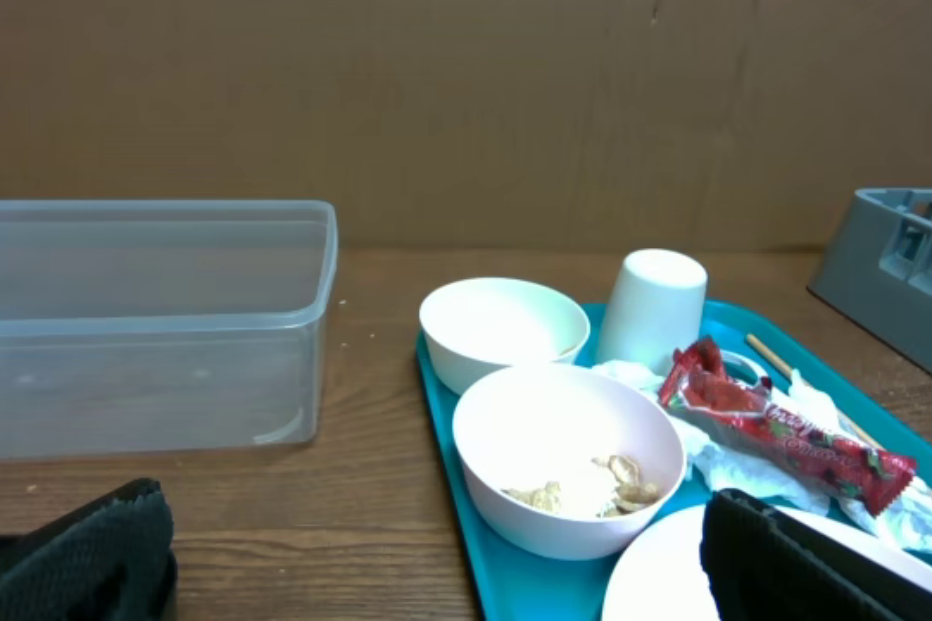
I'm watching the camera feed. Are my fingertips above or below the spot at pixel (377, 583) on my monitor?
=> Above.
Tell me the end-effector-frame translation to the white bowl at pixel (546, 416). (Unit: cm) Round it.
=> Right by 7 cm, down by 14 cm and forward by 21 cm.
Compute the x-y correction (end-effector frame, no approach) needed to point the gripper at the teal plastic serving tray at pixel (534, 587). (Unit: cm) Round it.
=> Right by 5 cm and down by 16 cm.
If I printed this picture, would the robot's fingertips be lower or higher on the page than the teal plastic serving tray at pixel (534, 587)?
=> Higher.
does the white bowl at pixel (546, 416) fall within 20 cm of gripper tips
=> No.
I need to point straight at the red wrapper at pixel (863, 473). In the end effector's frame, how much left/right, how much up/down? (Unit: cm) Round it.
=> Right by 22 cm and down by 12 cm.
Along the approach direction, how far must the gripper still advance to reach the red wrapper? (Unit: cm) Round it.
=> Roughly 15 cm.
